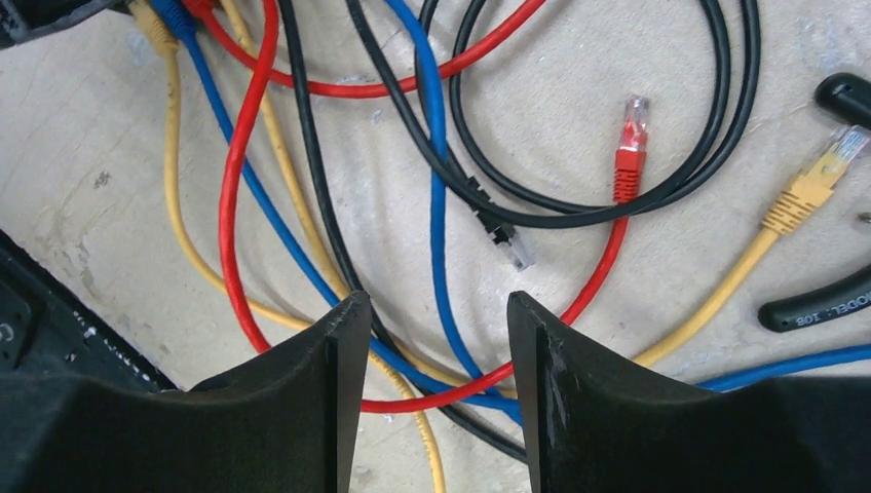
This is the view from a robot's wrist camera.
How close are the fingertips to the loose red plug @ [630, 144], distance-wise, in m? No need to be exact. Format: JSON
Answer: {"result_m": 0.11}
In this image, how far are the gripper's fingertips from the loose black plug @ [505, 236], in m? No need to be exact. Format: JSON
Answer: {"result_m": 0.07}
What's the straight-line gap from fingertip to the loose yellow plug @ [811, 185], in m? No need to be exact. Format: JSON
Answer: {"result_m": 0.15}
